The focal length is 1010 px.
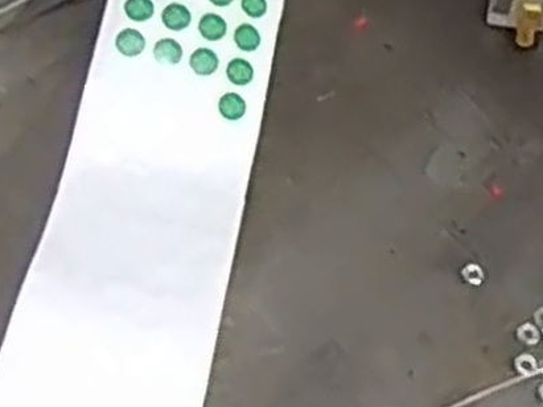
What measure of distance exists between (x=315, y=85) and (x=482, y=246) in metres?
0.085

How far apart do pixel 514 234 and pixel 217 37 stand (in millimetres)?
123

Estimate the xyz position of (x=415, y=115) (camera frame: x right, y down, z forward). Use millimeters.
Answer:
(52, -32, 363)

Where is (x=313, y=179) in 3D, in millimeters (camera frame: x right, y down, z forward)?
(15, -9, 350)

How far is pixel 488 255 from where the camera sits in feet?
1.101

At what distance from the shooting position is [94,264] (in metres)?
0.317

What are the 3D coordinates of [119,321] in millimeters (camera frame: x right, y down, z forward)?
(-46, 36, 311)

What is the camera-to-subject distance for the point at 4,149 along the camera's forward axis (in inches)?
14.25

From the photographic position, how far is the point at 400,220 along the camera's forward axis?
344mm

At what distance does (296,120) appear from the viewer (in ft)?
1.180

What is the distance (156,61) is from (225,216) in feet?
0.197

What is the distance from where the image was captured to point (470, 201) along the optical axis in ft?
1.138

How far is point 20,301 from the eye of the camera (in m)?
0.306

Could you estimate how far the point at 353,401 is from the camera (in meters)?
0.311

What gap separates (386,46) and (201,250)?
11.1 centimetres

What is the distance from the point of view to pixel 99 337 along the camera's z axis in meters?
0.309

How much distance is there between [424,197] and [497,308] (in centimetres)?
4.7
